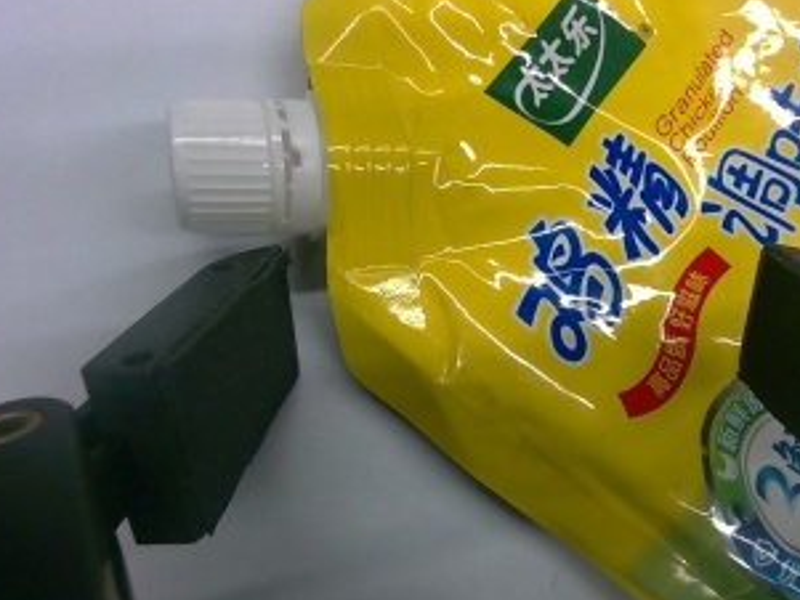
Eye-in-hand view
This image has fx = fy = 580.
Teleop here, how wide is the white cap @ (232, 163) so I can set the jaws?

2.1 cm

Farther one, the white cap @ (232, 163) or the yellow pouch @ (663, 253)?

the yellow pouch

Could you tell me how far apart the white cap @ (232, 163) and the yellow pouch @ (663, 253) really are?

7.5 cm

